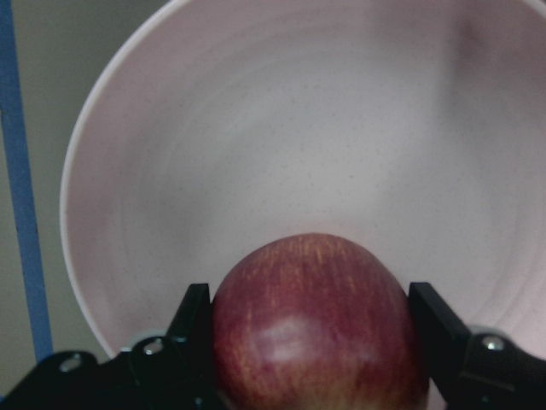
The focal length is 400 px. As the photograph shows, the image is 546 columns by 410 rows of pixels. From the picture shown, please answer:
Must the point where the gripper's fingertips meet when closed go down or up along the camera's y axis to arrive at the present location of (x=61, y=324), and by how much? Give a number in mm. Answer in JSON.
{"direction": "down", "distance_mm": 20}

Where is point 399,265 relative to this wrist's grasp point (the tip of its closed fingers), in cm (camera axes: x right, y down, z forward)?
(3.8, -1.3, 0.6)

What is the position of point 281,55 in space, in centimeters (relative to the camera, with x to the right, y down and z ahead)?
(0.1, -5.0, 13.4)

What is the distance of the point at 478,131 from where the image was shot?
0.466 ft

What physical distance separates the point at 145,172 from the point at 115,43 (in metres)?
0.049

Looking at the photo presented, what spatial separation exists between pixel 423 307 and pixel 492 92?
7.6 centimetres

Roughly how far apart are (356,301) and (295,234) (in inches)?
2.12

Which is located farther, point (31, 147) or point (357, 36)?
point (31, 147)

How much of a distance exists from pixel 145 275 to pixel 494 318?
0.145m

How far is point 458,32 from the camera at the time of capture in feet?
0.404

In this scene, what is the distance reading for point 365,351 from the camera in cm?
10.5

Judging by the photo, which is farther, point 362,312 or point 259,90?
point 259,90

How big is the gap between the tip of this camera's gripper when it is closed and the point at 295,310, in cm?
5.1

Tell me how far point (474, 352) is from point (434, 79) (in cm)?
8.7

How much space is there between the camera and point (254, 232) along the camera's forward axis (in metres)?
0.164

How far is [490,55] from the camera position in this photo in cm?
12.5

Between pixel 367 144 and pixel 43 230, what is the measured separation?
5.65 inches

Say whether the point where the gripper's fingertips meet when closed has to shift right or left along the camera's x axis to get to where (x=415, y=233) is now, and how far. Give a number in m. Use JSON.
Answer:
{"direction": "right", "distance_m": 0.043}

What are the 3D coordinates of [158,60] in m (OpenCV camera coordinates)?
(-0.038, -0.045, 0.125)

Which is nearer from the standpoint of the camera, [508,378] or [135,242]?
[508,378]

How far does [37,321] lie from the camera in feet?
0.633

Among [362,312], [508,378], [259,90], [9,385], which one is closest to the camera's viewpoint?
[508,378]

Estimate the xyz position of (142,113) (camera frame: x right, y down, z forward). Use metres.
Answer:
(-0.047, -0.031, 0.136)

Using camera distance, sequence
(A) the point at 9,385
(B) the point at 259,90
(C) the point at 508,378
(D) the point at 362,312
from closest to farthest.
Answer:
(C) the point at 508,378, (D) the point at 362,312, (B) the point at 259,90, (A) the point at 9,385

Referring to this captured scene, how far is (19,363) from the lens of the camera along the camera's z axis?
0.665ft

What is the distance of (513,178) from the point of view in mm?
147

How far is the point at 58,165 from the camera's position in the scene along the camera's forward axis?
6.50 inches
